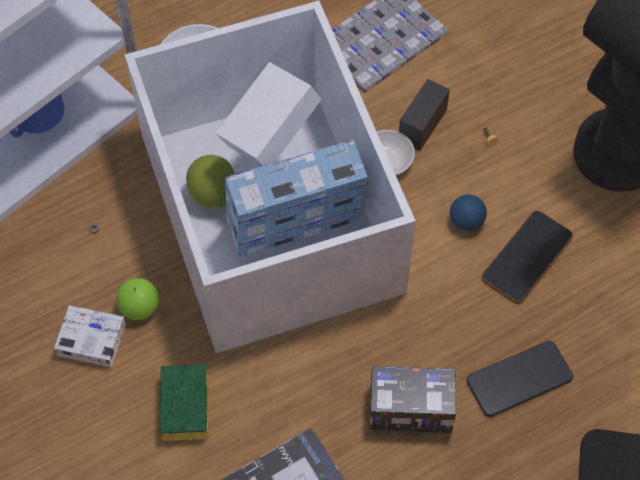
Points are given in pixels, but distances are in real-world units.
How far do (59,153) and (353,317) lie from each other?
1.763 ft

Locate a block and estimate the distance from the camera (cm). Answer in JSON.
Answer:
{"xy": [424, 113], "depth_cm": 216.1}

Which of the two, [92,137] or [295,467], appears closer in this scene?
[295,467]

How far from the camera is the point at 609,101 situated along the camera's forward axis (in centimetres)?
201.5

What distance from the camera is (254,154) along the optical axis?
195.8cm

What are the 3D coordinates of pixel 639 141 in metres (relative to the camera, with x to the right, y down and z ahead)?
(0.481, -0.148, 2.087)

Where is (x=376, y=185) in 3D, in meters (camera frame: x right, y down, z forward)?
(0.082, -0.079, 2.004)

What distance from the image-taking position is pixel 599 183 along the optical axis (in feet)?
7.062

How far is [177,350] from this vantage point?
203.3cm

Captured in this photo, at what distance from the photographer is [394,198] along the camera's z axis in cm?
191.4

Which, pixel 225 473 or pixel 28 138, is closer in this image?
pixel 225 473

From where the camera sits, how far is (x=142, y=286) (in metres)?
2.022

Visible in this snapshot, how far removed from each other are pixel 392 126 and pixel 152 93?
39.1 cm

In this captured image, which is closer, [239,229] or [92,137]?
[239,229]

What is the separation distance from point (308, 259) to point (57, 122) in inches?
22.09

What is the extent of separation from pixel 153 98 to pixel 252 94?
19.5 centimetres

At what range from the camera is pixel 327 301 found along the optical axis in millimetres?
2007

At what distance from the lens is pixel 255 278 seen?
6.133 ft
